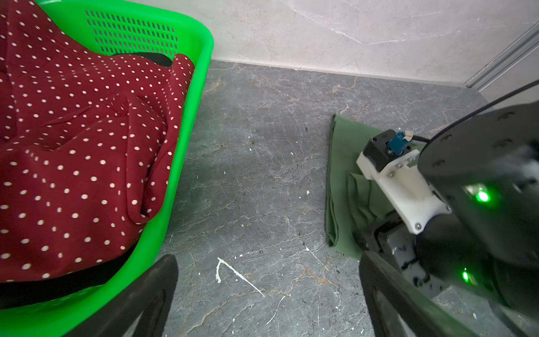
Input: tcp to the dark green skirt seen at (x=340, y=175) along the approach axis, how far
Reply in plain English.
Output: About 21.4 centimetres.
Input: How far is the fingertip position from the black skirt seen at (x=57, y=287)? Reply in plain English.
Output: Around 18.5 centimetres to the black skirt seen at (x=57, y=287).
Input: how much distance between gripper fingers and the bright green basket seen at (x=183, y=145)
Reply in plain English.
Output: Something like 14.0 centimetres.
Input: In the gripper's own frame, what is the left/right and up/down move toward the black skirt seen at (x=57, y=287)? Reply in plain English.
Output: To line the gripper up with the black skirt seen at (x=57, y=287) in its own frame, it should move 17.0 centimetres to the left and 6.6 centimetres down.
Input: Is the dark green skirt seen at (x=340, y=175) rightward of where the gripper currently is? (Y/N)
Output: Y
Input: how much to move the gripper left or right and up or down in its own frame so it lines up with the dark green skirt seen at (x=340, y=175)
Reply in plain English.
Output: Aligning the claw with the dark green skirt seen at (x=340, y=175) in the end effector's frame takes 12.1 centimetres to the right and 7.7 centimetres down.
